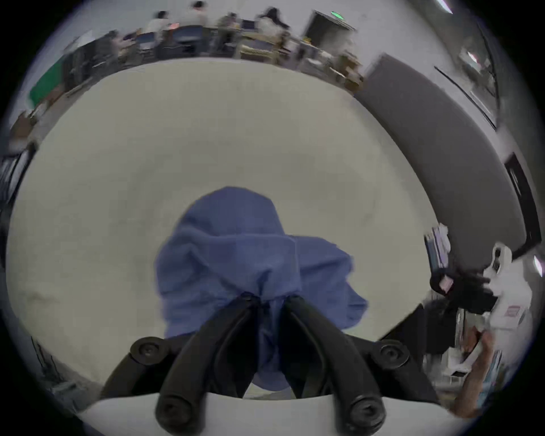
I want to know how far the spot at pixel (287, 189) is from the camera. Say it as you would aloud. Thirty centimetres.
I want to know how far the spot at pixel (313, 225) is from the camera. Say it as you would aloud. Twenty-eight centimetres.
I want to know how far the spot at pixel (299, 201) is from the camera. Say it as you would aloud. Thirty centimetres.
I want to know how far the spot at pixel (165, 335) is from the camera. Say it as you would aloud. Fourteen centimetres.
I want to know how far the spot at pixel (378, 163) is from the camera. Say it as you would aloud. Forty-eight centimetres.
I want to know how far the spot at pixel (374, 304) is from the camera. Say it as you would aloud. Twenty-five centimetres.
